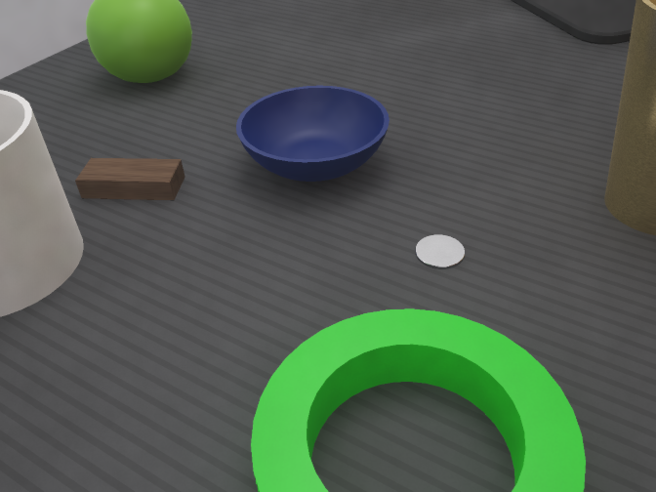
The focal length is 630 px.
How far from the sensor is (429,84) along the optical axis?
471 millimetres

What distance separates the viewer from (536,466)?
8.13 inches

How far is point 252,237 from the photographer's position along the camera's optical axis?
34.2cm

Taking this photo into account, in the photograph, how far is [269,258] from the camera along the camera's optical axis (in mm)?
329

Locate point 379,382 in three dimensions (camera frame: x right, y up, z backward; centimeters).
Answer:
(2.1, -5.7, -26.3)

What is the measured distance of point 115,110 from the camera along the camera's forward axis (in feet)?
1.511

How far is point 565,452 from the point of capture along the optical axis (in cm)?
21.0

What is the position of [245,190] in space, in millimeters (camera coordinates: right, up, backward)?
(-49, 33, -376)

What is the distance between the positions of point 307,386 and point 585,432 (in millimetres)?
109

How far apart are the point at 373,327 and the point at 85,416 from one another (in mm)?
124

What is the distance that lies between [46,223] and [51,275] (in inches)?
1.10

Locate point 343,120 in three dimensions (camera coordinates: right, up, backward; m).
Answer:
(0.010, 0.082, -0.411)

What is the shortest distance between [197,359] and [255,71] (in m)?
0.292

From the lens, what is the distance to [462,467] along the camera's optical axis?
0.766ft

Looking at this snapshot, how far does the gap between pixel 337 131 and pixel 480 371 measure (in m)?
0.217

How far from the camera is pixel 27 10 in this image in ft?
2.112

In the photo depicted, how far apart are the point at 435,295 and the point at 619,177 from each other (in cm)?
12.0

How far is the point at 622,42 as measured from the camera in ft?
1.680
